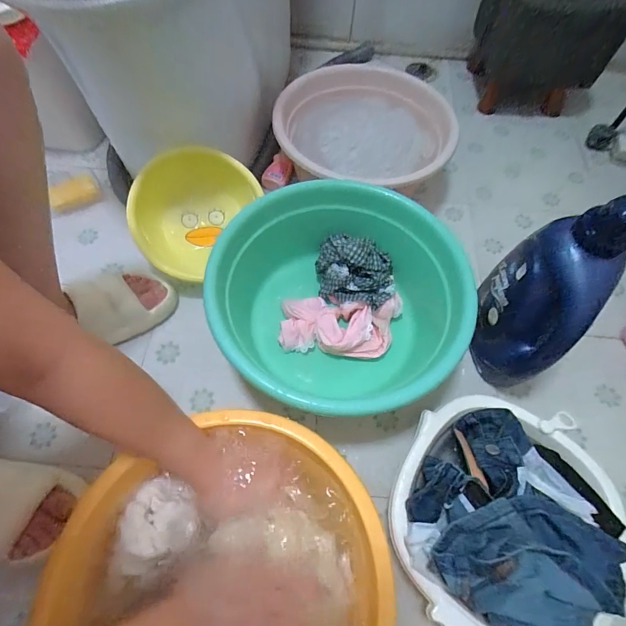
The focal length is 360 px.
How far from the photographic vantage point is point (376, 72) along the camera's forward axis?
31.55 inches

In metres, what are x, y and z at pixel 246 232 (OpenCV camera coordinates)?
(-0.104, -0.127, 0.567)

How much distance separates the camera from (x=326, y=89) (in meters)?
0.771

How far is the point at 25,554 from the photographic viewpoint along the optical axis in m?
0.450

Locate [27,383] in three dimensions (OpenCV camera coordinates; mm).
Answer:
(-214, 52, 269)

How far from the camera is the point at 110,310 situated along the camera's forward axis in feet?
1.916

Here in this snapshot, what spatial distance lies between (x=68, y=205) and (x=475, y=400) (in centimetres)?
81.3

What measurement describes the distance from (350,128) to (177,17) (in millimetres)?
361

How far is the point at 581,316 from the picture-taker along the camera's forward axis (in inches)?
17.92

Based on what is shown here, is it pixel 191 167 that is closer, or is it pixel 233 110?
pixel 191 167

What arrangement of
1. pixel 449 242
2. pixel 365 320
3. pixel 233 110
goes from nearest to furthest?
pixel 449 242, pixel 365 320, pixel 233 110

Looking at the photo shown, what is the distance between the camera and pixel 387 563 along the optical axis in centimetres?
39.8

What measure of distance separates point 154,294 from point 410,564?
563mm

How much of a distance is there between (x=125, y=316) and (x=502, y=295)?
59.9 centimetres

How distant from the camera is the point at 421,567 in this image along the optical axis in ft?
1.361

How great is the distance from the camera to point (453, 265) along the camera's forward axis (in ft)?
1.757

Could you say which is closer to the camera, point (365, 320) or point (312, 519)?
point (312, 519)

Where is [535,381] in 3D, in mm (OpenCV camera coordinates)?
(382, 117, 618)

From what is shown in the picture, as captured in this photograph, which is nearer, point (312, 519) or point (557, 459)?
point (312, 519)

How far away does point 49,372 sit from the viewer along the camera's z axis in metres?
0.264

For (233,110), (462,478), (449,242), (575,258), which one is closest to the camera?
(462,478)

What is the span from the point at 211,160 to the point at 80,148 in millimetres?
361

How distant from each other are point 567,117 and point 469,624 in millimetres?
1096
